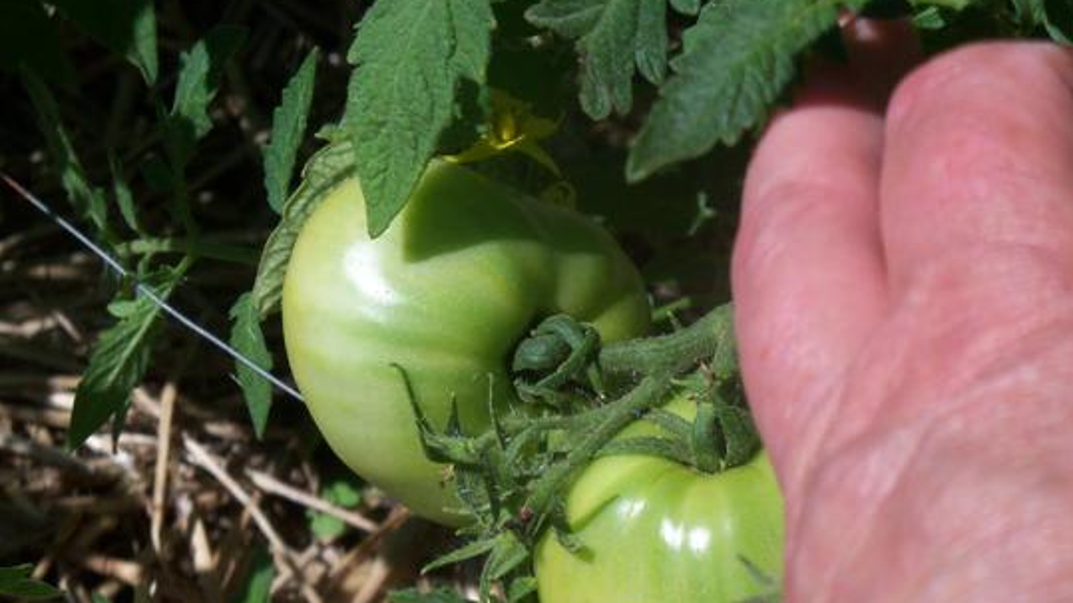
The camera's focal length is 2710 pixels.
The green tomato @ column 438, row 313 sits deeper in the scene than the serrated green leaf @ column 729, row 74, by 10.9 cm.
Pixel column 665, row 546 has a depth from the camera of 53.0 cm.
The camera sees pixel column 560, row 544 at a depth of 54.3 cm.
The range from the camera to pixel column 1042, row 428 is 38.7 cm.
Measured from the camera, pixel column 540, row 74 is 58.2 cm away.
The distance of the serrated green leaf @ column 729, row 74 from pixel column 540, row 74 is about 13.5 cm.
